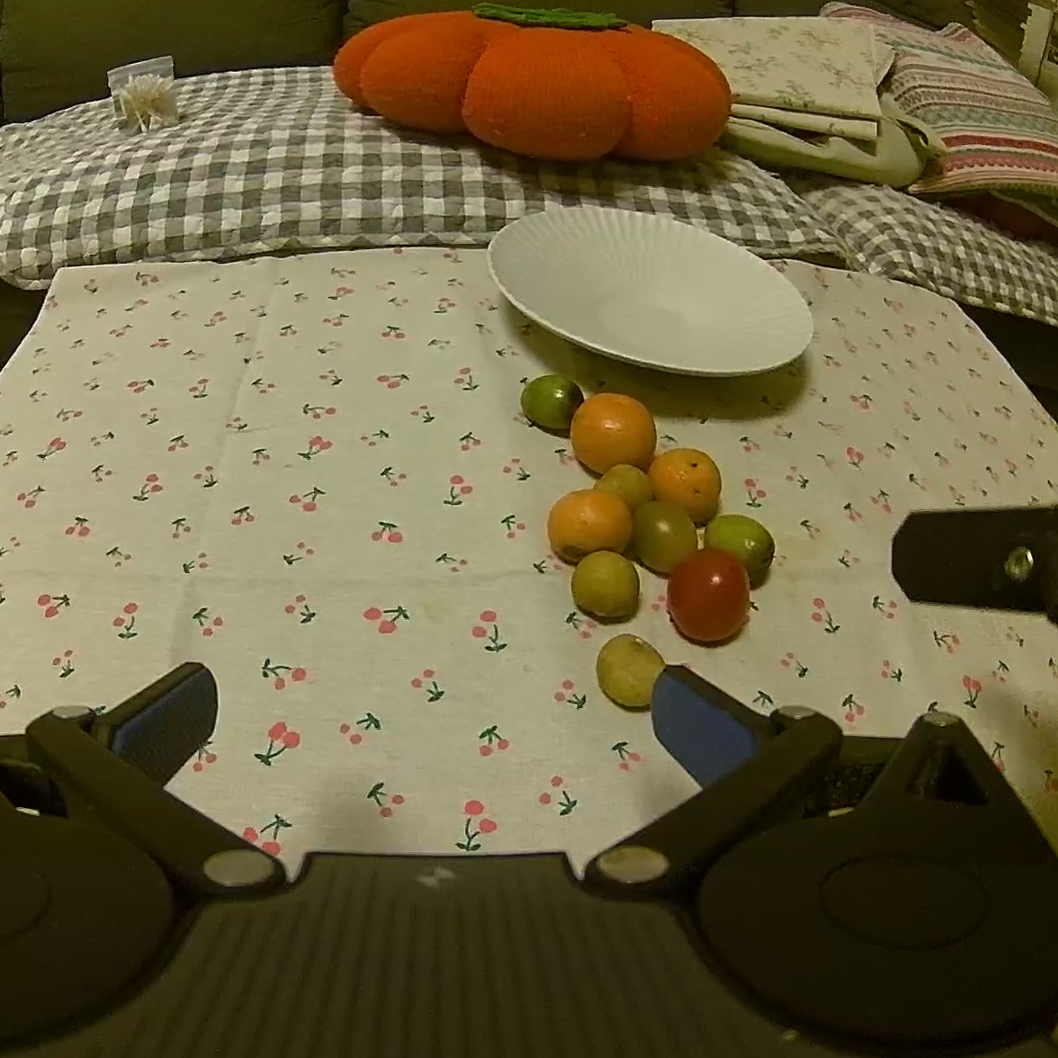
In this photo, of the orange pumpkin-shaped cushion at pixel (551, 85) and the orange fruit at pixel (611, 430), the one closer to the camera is the orange fruit.
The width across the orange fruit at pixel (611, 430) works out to 4 centimeters.
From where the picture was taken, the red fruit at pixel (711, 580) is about 24 centimeters away.
